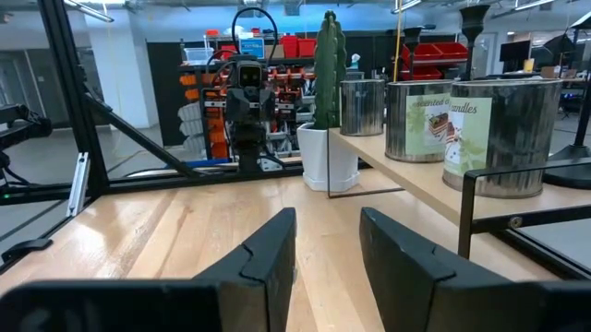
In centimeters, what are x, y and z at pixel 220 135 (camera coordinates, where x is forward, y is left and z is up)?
(269.1, 69.0, 29.2)

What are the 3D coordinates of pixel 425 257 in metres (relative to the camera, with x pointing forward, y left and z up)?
(0.067, -0.029, -0.020)

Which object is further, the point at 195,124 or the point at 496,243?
the point at 195,124

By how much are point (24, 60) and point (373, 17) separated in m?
5.264

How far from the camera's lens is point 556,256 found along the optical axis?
392 millimetres

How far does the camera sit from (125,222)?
0.563 m

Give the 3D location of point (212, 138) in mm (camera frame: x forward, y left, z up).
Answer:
(2710, 762, 260)

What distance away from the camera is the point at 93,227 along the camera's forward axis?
553 millimetres

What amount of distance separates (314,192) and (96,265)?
1.346 feet

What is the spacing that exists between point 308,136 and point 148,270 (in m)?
0.378

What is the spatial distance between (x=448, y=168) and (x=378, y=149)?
0.451 feet

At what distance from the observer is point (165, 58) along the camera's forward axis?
3.882 metres

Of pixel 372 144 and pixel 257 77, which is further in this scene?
pixel 257 77

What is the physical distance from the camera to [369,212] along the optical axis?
9.9 cm

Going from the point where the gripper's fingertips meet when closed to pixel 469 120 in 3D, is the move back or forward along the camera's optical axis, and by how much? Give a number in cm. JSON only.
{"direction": "forward", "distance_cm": 13.1}

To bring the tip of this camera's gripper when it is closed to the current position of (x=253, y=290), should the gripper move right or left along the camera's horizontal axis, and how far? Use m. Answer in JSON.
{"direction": "left", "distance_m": 0.018}

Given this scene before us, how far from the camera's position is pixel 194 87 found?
2.823 meters

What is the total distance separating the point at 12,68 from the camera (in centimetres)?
427.8

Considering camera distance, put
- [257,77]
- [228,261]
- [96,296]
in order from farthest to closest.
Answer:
[257,77], [228,261], [96,296]

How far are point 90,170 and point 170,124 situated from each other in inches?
144.47

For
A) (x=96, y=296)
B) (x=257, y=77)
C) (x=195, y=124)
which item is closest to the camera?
(x=96, y=296)

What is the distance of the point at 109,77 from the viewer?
4622mm

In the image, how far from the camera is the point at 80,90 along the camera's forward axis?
2.082ft

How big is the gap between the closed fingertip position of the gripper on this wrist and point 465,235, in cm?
15.1

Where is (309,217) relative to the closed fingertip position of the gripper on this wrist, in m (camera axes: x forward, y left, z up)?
(0.440, -0.013, -0.072)

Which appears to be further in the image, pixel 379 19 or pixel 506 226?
pixel 379 19

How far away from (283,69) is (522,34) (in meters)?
4.569
